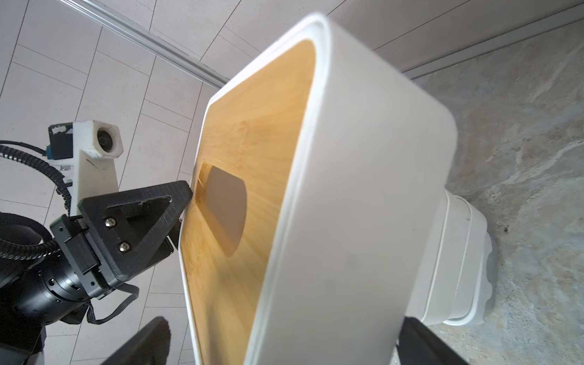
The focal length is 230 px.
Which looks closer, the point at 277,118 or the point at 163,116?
the point at 277,118

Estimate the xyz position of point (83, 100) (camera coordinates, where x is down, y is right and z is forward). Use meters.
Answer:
(-0.186, -0.507, 0.560)

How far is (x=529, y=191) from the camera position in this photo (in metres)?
0.328

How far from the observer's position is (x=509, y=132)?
362 millimetres

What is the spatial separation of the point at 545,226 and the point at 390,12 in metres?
0.364

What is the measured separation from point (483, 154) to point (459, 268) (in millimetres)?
227

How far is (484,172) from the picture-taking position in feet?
1.220

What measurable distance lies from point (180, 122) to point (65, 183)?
53.0 centimetres

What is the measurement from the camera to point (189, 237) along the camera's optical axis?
0.181 meters

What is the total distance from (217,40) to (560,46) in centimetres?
62.3

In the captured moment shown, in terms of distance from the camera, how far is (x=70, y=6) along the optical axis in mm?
537

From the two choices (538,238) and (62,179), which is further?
(538,238)

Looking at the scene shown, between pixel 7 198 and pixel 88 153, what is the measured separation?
0.529 metres

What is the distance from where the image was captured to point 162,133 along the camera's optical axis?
2.182ft

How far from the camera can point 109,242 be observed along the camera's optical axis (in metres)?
0.170

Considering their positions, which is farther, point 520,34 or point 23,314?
point 520,34

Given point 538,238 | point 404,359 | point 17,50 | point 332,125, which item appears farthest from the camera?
point 17,50

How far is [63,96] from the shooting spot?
53.9 cm

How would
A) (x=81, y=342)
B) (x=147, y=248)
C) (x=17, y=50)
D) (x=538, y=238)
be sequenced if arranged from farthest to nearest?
(x=81, y=342) > (x=17, y=50) > (x=538, y=238) > (x=147, y=248)

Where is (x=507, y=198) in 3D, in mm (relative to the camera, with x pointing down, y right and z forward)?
(22, 304, 343)

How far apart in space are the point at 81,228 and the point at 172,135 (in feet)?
1.839

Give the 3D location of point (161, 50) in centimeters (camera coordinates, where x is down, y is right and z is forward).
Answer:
(-33.5, -35.9, 64.3)

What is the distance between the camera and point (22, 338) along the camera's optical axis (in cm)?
19.9
